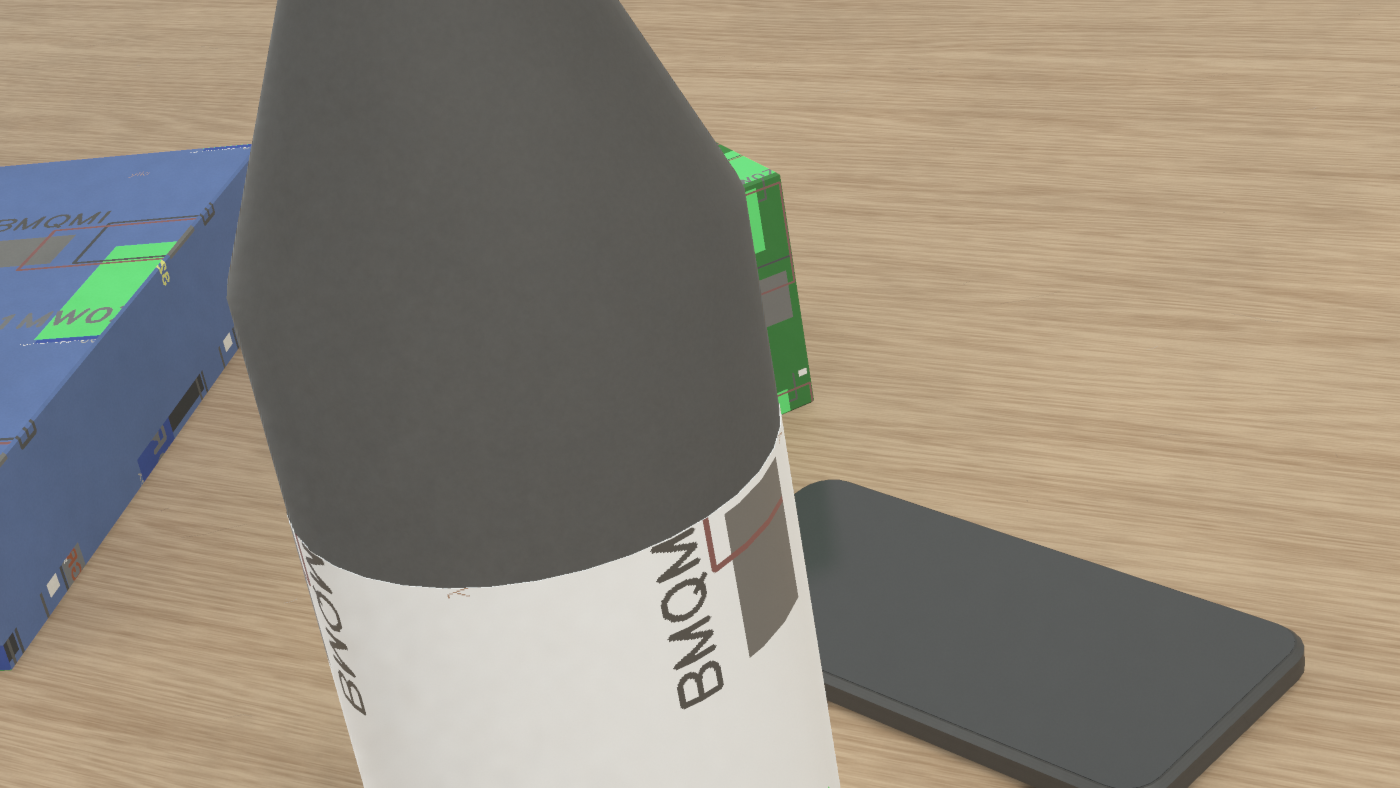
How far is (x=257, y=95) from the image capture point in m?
0.983

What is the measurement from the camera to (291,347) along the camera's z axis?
11.90 inches

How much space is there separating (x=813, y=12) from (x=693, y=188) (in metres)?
0.672

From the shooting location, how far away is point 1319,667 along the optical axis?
51.0cm

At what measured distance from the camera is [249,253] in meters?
0.310

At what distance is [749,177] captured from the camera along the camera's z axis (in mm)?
624

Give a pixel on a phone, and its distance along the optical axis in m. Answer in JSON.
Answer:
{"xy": [1028, 648], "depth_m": 0.520}

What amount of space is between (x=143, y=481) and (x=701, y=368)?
1.329ft

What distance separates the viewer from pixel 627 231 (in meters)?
0.298

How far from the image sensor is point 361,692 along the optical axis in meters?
0.334

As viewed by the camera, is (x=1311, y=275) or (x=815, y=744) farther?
(x=1311, y=275)

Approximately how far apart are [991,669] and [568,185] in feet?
0.829

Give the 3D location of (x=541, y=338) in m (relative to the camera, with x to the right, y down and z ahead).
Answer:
(-0.021, -0.007, 0.293)

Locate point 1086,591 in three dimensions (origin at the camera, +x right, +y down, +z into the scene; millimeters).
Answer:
(92, 47, 537)

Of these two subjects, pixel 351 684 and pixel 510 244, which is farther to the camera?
pixel 351 684

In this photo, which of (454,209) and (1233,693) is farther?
(1233,693)

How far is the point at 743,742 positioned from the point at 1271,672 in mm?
203

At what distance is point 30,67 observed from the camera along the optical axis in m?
1.071
